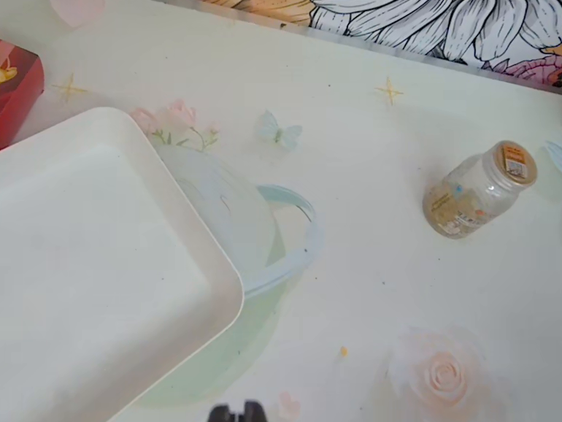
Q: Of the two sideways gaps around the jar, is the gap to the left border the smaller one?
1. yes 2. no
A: 2
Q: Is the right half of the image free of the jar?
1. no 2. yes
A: 1
